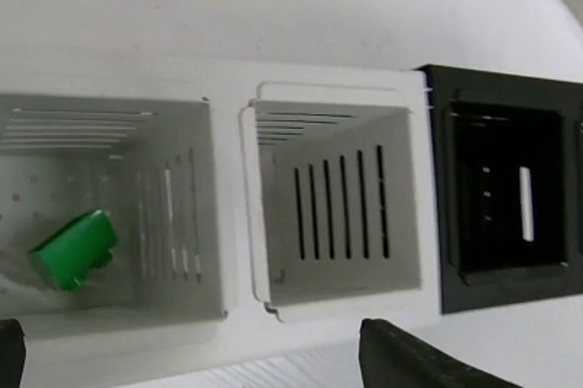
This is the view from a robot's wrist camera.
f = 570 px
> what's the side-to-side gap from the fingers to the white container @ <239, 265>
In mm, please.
Right: 16 mm
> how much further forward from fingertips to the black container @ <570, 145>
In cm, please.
14.0 cm
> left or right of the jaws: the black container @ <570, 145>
Right
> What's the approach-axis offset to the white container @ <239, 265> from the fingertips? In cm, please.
4.3 cm
